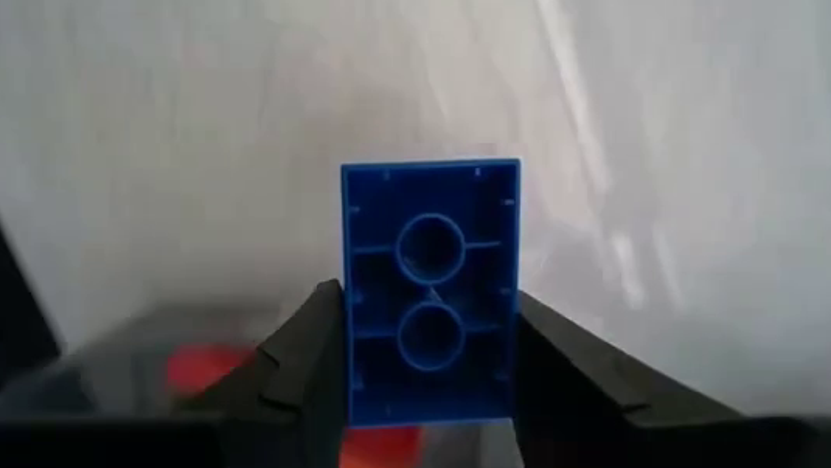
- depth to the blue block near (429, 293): 0.095 m
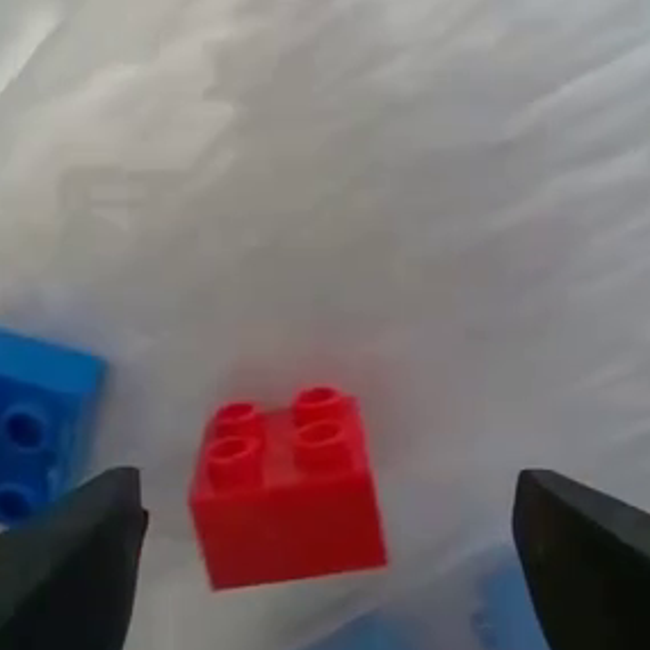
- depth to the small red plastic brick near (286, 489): 0.122 m
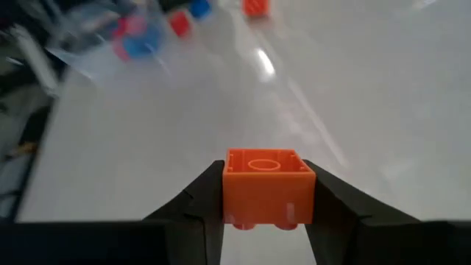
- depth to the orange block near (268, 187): 0.084 m
